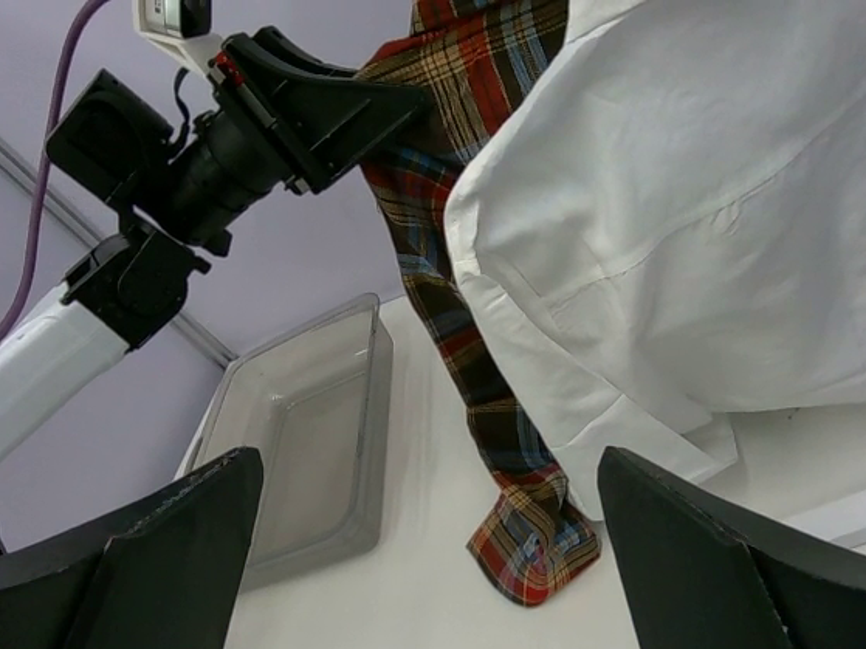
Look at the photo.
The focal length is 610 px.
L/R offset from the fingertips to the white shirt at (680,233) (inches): 5.3 to the right
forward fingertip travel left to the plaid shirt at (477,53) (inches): 11.7
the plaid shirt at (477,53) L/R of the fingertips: right
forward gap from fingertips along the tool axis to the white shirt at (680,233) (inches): 7.4
